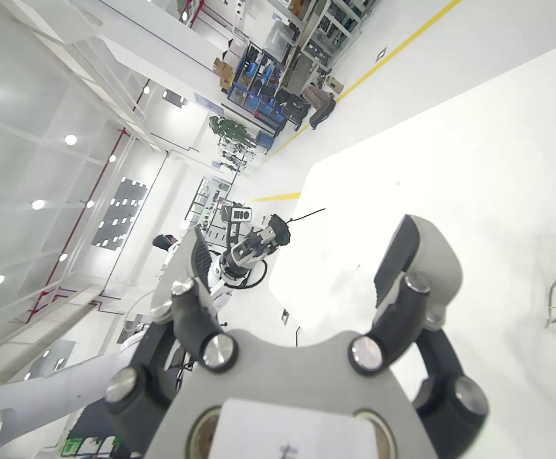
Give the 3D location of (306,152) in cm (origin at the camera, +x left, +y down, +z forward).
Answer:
(-46.3, -119.8, 289.0)

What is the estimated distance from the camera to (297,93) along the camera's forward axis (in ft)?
11.48

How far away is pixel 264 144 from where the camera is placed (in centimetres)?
510.1

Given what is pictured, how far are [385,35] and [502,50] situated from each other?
1642mm

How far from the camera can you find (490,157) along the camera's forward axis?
0.26 meters

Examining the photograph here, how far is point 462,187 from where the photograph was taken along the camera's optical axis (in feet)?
0.94

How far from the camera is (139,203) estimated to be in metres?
6.83

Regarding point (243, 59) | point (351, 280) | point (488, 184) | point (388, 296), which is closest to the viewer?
point (388, 296)

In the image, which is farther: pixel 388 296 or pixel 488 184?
pixel 488 184

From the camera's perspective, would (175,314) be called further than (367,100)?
No

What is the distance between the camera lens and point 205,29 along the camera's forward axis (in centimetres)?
526.4

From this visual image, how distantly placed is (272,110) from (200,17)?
12.430 ft

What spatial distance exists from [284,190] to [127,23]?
4637 millimetres

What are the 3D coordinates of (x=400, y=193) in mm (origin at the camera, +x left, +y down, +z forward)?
(-266, -79, 390)

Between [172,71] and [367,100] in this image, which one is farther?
[172,71]

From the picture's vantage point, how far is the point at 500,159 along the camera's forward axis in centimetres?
24.9

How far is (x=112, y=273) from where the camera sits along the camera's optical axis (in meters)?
6.74

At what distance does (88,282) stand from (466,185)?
8935 mm

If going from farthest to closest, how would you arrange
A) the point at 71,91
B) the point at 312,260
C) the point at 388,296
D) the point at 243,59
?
the point at 71,91
the point at 243,59
the point at 312,260
the point at 388,296

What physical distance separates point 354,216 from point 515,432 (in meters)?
0.40

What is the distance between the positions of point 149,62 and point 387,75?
4772mm

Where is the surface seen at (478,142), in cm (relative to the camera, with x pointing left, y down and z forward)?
(-33.2, -14.4, 28.1)

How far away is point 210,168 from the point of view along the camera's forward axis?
7.02 meters
